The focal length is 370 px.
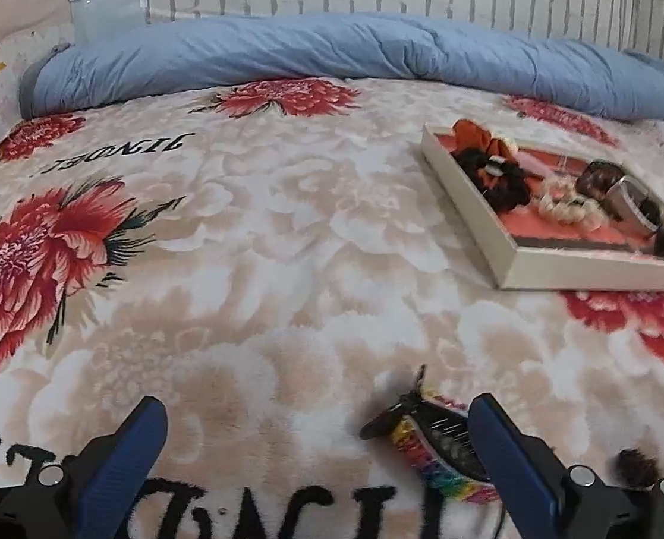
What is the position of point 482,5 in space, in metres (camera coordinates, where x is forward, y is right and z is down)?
(0.933, 0.520, -0.909)

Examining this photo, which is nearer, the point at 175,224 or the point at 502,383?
the point at 502,383

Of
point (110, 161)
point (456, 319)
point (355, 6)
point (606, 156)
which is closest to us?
point (456, 319)

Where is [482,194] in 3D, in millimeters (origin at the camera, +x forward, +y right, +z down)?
(290, 128, -65)

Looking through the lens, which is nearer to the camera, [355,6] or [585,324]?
[585,324]

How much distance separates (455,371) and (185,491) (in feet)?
0.49

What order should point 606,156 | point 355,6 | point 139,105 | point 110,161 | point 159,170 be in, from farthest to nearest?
point 355,6 → point 139,105 → point 606,156 → point 110,161 → point 159,170

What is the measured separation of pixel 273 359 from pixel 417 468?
0.09m

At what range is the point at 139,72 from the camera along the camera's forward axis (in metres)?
0.64

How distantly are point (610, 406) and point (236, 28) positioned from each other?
89.0cm

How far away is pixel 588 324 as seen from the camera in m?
0.21

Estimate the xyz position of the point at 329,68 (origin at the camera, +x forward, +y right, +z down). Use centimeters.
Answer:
(69.5, -0.1, -42.5)

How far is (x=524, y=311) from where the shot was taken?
0.732ft

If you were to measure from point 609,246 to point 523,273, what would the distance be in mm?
161

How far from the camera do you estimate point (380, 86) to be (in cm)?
66.6

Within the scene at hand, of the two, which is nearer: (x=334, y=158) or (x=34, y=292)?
(x=34, y=292)

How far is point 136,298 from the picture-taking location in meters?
0.22

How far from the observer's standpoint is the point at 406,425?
0.474 feet

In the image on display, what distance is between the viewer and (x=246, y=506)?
13.0cm

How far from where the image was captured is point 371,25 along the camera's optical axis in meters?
0.68

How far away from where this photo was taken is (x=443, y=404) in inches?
5.95

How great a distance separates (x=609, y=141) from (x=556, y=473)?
805 mm

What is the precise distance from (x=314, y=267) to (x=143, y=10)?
1.19 metres
